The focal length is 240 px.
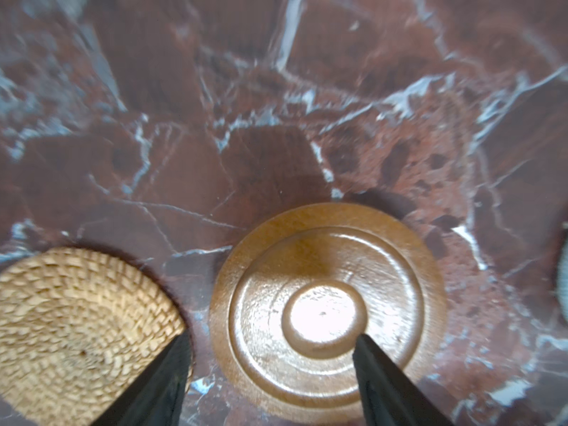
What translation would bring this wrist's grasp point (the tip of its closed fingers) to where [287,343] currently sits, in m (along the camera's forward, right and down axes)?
(0.024, 0.007, 0.009)

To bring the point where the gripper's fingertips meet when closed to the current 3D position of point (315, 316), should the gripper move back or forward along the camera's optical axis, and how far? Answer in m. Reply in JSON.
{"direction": "forward", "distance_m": 0.022}

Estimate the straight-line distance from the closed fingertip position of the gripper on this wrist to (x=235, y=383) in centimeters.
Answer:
4.2

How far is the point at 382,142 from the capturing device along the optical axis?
0.106m

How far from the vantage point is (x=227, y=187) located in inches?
4.18

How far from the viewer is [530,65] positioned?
0.102 meters

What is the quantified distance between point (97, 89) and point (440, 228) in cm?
16.1

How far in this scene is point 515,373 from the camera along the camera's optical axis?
138 millimetres

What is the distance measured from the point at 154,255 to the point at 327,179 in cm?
8.8

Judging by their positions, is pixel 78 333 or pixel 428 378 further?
pixel 428 378

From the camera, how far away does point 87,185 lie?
0.102 meters

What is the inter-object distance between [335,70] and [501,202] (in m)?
0.094

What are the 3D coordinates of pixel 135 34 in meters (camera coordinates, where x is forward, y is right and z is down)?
(0.090, -0.058, -0.066)

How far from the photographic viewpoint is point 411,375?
0.121 meters

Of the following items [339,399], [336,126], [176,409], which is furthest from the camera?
[339,399]

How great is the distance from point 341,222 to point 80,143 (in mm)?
116

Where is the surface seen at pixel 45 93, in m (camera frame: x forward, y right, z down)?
(0.093, -0.098, -0.046)

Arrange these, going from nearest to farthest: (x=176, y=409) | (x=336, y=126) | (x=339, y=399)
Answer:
(x=176, y=409), (x=336, y=126), (x=339, y=399)

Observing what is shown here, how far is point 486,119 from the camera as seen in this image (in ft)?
0.347

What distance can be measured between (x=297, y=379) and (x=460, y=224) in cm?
10.6

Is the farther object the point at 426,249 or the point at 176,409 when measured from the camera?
the point at 426,249

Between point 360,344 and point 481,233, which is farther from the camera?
point 481,233

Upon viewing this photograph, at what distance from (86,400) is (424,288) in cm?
18.0

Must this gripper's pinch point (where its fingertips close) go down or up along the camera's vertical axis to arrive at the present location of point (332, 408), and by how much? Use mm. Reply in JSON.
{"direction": "down", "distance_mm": 44}

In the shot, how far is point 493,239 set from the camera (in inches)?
4.67

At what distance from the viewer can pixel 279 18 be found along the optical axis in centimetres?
9.2

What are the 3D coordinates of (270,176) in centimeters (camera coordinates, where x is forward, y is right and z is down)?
(10.6, -0.6, -1.5)
